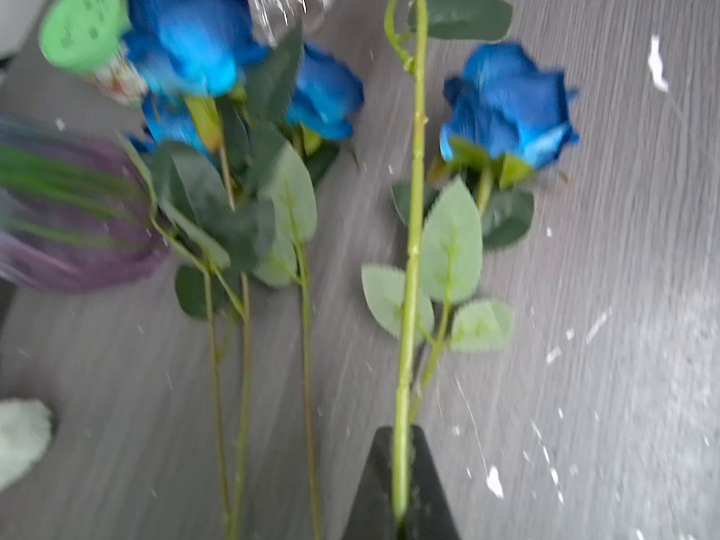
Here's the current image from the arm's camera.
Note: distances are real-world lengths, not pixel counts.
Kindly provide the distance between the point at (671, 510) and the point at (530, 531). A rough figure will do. 6 centimetres
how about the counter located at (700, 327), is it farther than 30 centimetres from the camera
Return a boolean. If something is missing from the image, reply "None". False
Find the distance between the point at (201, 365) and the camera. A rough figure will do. 24 centimetres
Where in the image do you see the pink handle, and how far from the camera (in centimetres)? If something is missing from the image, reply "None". None
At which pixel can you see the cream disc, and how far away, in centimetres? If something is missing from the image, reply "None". None
